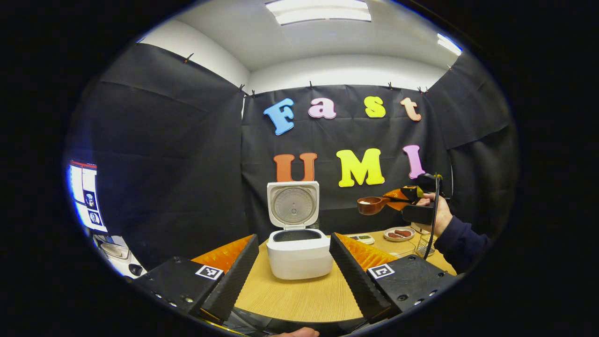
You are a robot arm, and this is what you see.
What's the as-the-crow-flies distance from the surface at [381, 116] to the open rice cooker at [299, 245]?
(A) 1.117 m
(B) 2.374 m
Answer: (A)
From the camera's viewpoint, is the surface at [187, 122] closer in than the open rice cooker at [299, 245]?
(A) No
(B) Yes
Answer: (A)
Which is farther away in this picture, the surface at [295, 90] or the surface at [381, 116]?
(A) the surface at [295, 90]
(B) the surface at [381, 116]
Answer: (A)
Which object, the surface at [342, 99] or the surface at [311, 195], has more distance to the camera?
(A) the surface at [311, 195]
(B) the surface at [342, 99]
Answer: (B)
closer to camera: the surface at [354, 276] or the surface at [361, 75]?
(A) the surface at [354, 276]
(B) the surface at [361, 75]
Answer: (A)
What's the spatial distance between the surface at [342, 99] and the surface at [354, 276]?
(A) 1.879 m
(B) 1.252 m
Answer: (B)
